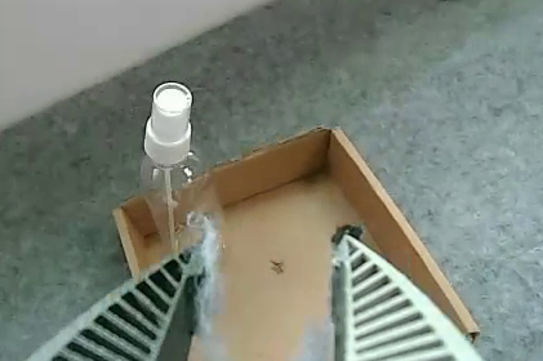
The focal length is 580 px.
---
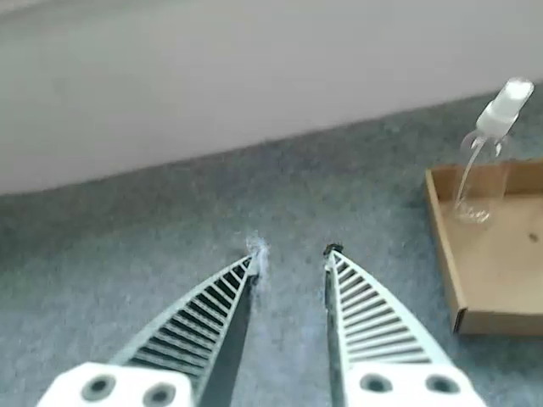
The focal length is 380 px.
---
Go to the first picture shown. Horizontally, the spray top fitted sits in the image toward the left.
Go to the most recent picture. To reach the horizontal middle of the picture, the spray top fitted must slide left.
